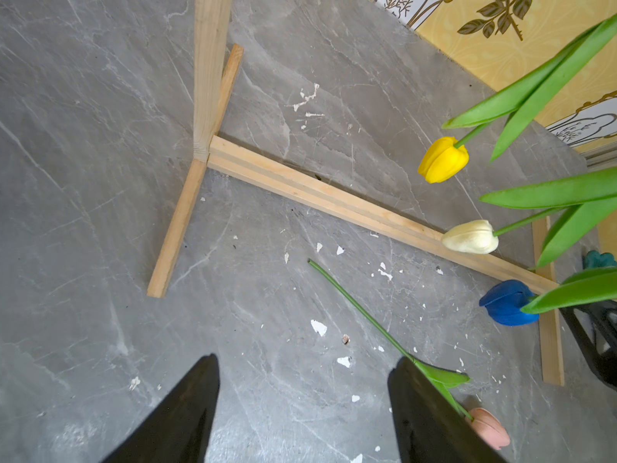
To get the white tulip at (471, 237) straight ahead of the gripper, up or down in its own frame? down
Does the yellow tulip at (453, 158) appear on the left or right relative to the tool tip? right
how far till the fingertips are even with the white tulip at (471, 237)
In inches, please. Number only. 7
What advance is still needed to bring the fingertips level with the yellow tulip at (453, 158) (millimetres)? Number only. 208
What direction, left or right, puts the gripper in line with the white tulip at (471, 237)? right
